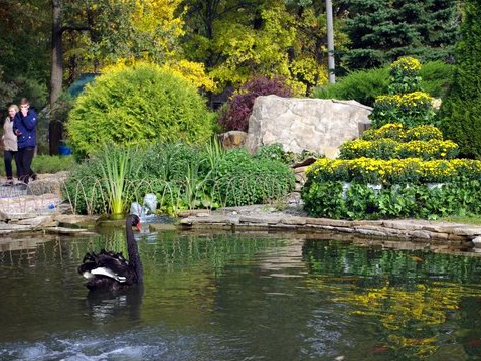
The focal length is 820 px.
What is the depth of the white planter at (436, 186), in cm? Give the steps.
Edge pixels: (426, 186), (444, 184)
Physical size: about 30.5 cm
Size in pixels = sqrt((444 - 426)^2 + (186 - 184)^2) = 18 px
Distance = focal length * physical size / size in pixels = 820 * 30.5 / 18 = 1389.4 cm
